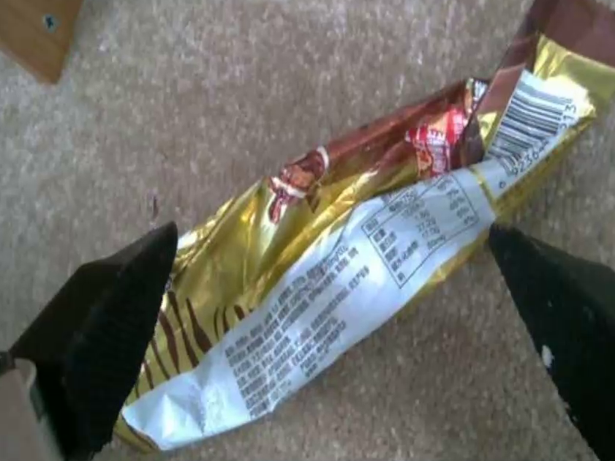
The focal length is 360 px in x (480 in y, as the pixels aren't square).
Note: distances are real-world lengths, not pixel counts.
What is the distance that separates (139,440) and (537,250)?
5.40 inches

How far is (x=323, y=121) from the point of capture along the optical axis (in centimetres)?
16.5

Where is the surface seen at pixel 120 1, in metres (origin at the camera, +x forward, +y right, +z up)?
(0.191, -0.103, 0.095)

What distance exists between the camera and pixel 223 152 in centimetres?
17.1

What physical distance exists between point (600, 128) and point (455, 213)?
7.5 centimetres

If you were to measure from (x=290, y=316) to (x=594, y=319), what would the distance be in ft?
0.28

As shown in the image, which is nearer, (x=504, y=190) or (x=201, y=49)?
(x=504, y=190)

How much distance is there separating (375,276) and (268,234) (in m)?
0.04

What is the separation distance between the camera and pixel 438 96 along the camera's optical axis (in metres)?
0.13

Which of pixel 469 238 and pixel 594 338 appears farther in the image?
pixel 469 238

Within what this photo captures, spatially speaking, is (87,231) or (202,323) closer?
(202,323)

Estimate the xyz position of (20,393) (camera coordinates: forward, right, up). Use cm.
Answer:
(6.1, -5.0, -2.1)

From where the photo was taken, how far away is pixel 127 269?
0.290 feet

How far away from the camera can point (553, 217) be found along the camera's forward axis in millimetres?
142

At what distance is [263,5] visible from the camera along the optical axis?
177mm

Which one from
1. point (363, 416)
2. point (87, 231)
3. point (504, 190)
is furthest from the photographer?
point (87, 231)

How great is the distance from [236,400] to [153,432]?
0.03 metres

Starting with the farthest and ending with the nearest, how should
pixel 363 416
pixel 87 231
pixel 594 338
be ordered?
pixel 87 231 → pixel 363 416 → pixel 594 338

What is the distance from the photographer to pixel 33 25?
0.577 feet

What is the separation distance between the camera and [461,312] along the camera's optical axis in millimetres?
142

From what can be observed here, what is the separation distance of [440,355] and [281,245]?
7.2cm

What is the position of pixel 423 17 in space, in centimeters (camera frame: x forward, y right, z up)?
(16.4, 5.4, 7.4)

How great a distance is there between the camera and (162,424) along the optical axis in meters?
0.12
